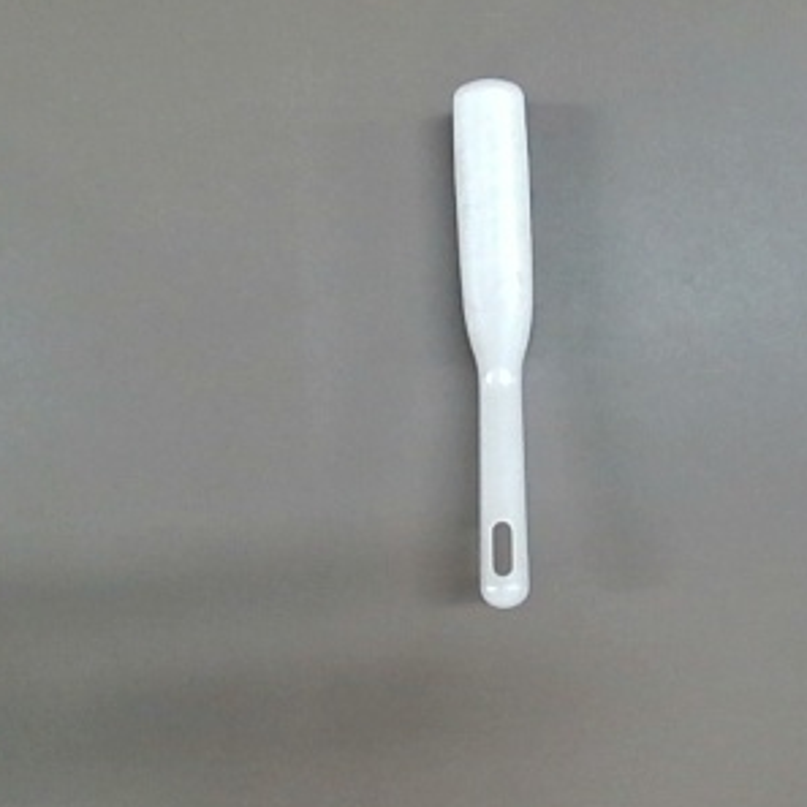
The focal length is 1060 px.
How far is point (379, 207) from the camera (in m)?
0.601
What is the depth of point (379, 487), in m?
0.615
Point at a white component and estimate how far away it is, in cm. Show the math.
Pixel: (490, 142)
Endpoints: (486, 79), (514, 603)
Size in the image = √((514 - 486)² + (603 - 79)²) = 525 px
Actual size ≈ 27.1 cm
Depth = focal length · actual size / size in the image = 1060 · 27.1 / 525 = 54.7 cm
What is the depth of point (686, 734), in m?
0.627
